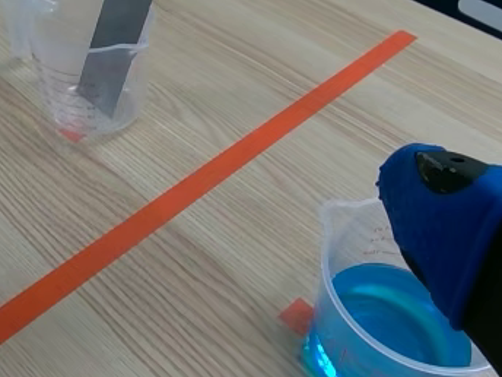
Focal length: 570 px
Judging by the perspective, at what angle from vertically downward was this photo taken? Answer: roughly 42°
